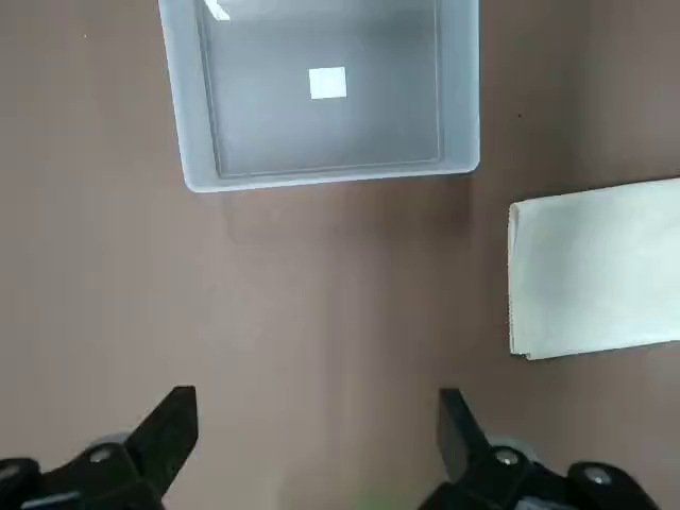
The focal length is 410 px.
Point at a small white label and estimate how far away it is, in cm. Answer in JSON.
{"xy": [326, 80], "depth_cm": 52.5}
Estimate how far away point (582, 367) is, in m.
0.628
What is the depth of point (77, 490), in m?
0.087
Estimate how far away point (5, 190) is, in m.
0.529
